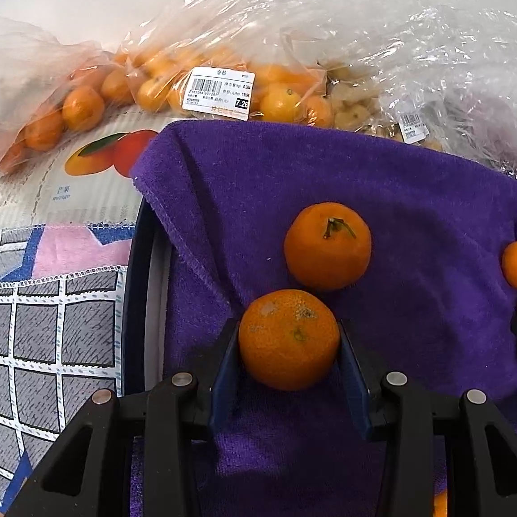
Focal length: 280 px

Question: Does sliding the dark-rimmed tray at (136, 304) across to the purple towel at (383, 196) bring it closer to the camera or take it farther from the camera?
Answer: Farther.

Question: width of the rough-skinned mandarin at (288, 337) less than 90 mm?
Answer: Yes.

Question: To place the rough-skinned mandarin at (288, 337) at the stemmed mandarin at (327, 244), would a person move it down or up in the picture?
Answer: Up.

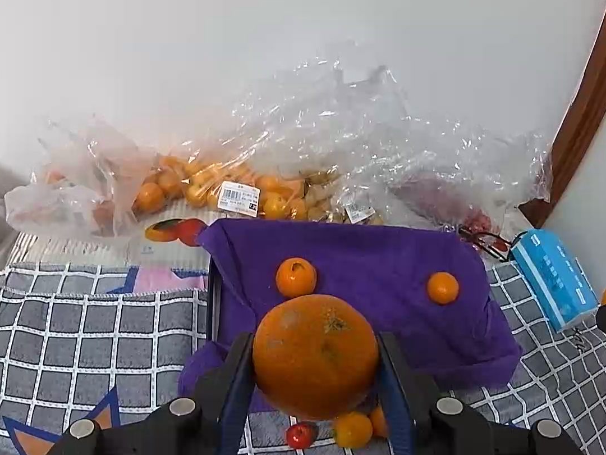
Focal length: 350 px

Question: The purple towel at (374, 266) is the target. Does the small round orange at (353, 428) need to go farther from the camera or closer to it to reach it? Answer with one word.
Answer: Farther.

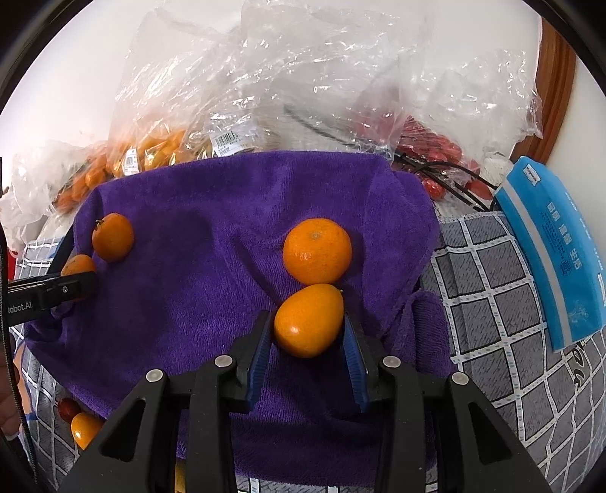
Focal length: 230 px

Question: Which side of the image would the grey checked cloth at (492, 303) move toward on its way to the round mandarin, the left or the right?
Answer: Left.

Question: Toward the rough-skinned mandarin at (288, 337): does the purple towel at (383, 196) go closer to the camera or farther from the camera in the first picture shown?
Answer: Closer.

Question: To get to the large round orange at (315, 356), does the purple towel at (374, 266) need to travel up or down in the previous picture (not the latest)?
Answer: Down.

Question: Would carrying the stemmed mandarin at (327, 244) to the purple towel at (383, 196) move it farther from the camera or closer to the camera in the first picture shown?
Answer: Farther.

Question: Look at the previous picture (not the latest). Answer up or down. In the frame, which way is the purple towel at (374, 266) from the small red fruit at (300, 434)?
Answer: Up.

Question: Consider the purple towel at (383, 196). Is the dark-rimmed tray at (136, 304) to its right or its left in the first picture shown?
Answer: Left.

